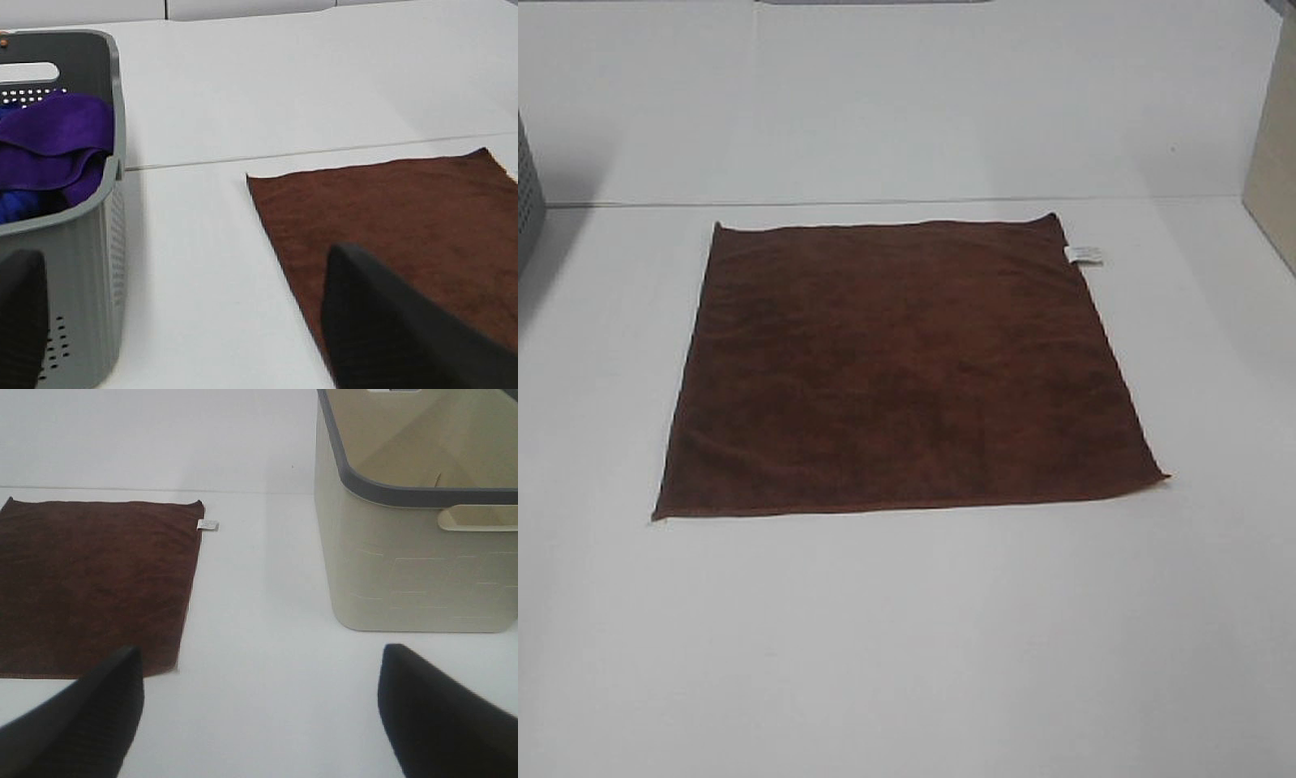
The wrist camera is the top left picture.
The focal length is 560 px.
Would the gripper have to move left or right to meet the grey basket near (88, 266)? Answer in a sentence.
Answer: To line up with the grey basket near (88, 266), the gripper must shift left.
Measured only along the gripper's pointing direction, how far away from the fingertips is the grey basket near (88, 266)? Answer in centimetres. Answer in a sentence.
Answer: In the gripper's forward direction, the gap from the tips to the grey basket near (88, 266) measures 23.7 cm.
